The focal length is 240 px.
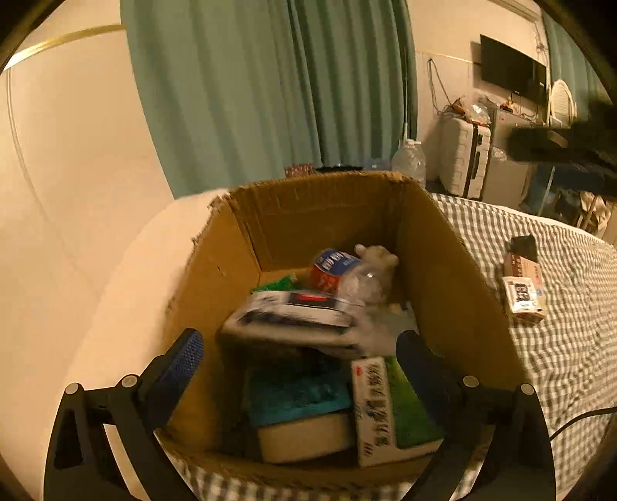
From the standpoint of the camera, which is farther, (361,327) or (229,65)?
(229,65)

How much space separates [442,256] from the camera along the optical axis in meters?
0.18

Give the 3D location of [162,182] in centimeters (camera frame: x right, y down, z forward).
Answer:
(-34.4, -20.3, 49.8)

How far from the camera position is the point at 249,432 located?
183mm

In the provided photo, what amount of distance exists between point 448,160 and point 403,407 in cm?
177.5

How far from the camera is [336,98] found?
5.002 feet

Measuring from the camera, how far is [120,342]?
0.28 m

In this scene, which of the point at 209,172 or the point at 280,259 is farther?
the point at 209,172

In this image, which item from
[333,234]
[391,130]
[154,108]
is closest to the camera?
[333,234]

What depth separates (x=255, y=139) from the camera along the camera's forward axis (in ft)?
3.16

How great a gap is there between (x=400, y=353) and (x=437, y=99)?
197.4 centimetres

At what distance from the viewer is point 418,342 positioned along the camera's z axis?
8.7 centimetres

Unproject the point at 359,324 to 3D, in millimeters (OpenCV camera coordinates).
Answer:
(51, 51, 190)

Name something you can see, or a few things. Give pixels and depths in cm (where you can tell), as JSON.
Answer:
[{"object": "open brown cardboard box", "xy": [335, 215], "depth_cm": 26.8}, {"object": "white sachet", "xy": [524, 289]}, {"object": "checked grey-and-white bed cover", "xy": [570, 347]}]

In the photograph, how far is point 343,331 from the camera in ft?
0.59

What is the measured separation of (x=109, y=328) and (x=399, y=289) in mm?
461

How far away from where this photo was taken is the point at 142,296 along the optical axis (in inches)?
13.59

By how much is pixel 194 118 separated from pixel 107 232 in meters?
0.47
